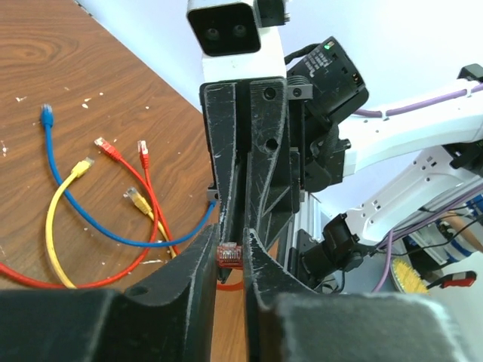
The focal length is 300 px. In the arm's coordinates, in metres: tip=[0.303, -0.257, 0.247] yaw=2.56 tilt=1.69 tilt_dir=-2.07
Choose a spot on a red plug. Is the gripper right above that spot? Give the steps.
Red plug: pixel (108, 148)
Spot straight below the gripper: below the picture
Offset right in the picture ≈ -0.077 m
Offset up in the picture ≈ 0.274 m
Picture right, in the arm's axes = (cos(yaw), sin(yaw)) = (cos(2.56), sin(2.56)) = (-0.836, 0.549)
Picture up, in the arm's axes = (-sin(yaw), cos(yaw)) = (-0.549, -0.836)
Move = offset right × picture right + offset up × picture up = -0.077 × (-0.836, 0.549) + 0.274 × (-0.549, -0.836) = (-0.086, -0.271) m
Target = tip + move = (0.303, -0.257) + (-0.086, -0.271) = (0.217, -0.528) m
Distance to move = √((-0.086)² + (-0.271)²) = 0.284 m
Lined up (within 0.02 m)? 0.284 ≥ 0.02, so no
